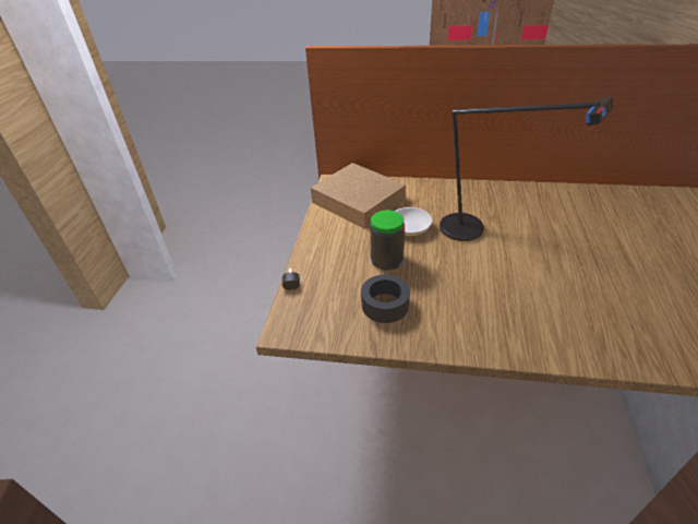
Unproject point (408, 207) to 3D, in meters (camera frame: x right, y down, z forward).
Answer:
(0.173, -0.157, 1.320)

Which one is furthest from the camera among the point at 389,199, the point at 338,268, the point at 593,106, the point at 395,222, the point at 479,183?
the point at 479,183

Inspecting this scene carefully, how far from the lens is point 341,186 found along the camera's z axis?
54.40 inches

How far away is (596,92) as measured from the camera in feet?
4.106

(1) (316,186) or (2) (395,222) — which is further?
(1) (316,186)

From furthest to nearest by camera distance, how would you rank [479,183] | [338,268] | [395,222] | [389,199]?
[479,183] → [389,199] → [338,268] → [395,222]

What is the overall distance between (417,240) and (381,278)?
0.769 ft

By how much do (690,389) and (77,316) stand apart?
8.040ft

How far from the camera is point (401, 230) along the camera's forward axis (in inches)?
43.31

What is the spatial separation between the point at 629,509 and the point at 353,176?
4.619 ft

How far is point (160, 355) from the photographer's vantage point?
2.053 m

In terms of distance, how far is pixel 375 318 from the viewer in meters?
1.030

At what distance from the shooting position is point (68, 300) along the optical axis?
7.717 ft

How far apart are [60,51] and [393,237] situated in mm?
1495

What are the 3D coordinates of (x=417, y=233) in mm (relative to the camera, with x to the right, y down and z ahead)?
(186, -79, 1235)

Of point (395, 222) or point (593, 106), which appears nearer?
point (593, 106)

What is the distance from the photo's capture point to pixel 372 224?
1.101 metres

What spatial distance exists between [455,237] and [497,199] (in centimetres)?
26.0

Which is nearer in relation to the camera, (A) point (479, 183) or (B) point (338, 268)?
(B) point (338, 268)

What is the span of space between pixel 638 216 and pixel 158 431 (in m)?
1.822

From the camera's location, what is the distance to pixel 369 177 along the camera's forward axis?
141.3 cm

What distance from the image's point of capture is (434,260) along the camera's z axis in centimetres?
118.9

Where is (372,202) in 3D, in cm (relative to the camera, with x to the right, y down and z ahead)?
(6.8, -17.2, 130.6)
